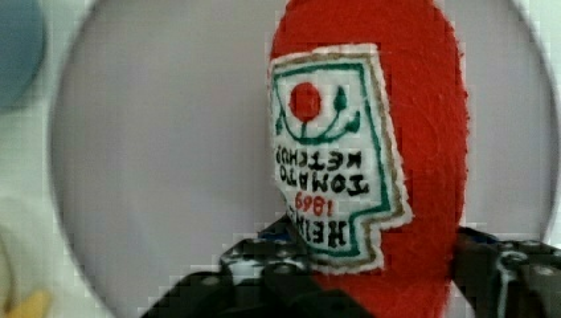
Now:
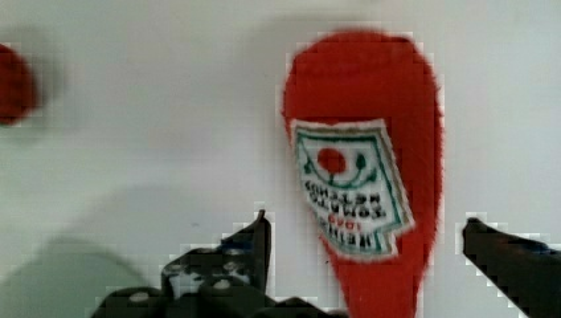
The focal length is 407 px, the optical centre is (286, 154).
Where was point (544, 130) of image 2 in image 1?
out of view
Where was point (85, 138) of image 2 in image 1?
out of view
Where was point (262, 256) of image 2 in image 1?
on the gripper
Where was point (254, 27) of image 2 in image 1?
out of view
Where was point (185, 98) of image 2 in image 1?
out of view
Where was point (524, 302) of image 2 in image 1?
on the gripper
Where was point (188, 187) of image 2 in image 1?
out of view
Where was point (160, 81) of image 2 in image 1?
out of view
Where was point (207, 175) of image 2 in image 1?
out of view
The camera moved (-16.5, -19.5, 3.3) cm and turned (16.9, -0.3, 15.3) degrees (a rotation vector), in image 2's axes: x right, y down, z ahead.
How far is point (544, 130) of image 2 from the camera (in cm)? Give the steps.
In image 1: out of view, so can't triangulate
Depth ≈ 20.2 cm
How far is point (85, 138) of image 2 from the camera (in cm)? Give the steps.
In image 1: out of view, so can't triangulate
Depth ≈ 21.0 cm
